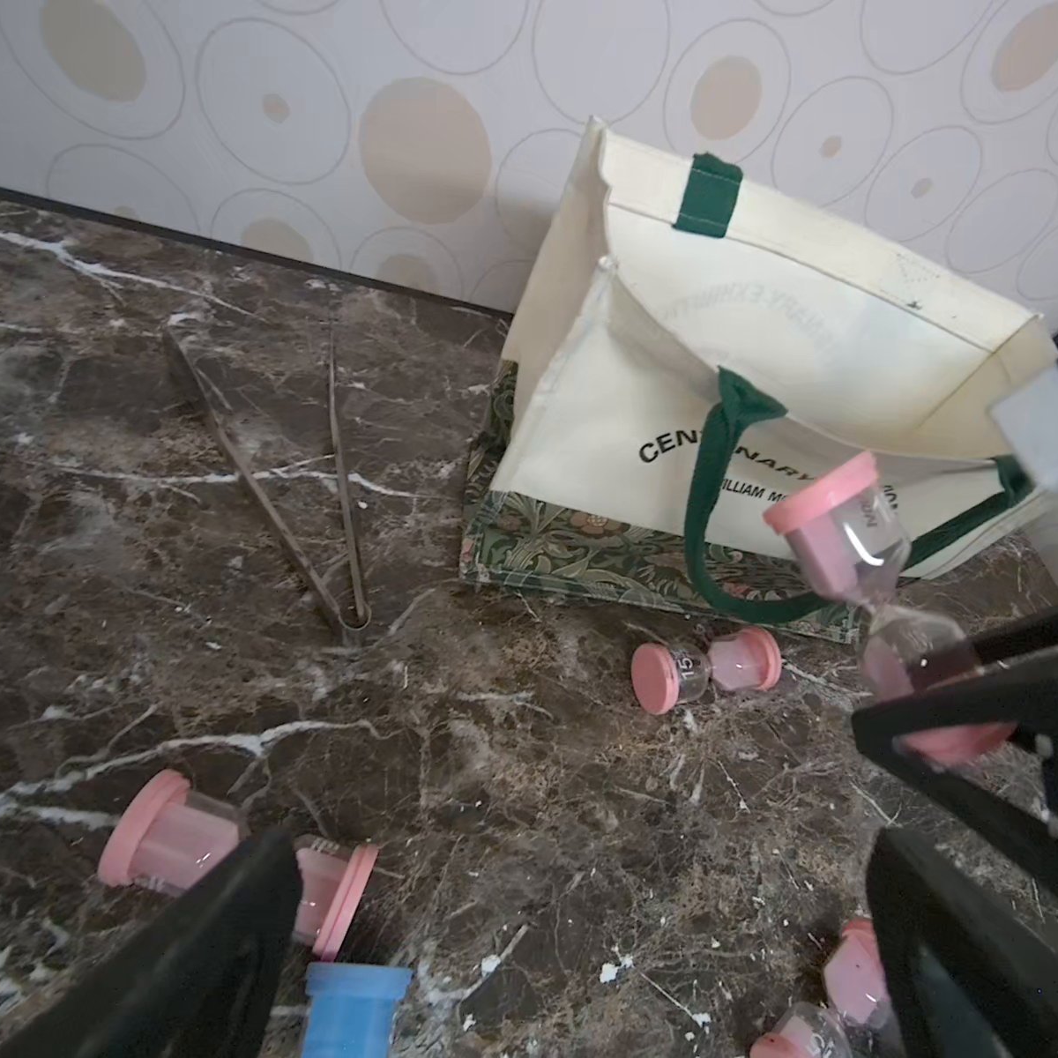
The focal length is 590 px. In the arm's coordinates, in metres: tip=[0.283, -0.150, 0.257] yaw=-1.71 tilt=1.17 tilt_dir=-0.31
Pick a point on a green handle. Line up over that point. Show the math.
Green handle: pixel (703, 513)
Spot straight below the gripper: (399, 964)
Offset right in the image ~ 0.104 m
Offset up in the image ~ 0.170 m
Image right, in the arm's axes = (cos(yaw), sin(yaw)) = (cos(-1.71), sin(-1.71)) = (-0.139, -0.990)
Image up, in the arm's axes = (-sin(yaw), cos(yaw)) = (0.990, -0.139)
Move = offset right * image right + offset up * image up = 0.104 * (-0.139, -0.990) + 0.170 * (0.990, -0.139) = (0.154, -0.127) m
New position = tip + move = (0.283, -0.150) + (0.154, -0.127) = (0.437, -0.277) m
Length of the move = sqrt(0.154**2 + (-0.127)**2) = 0.200 m
Lined up already (within 0.02 m)? 0.200 >= 0.02, so no
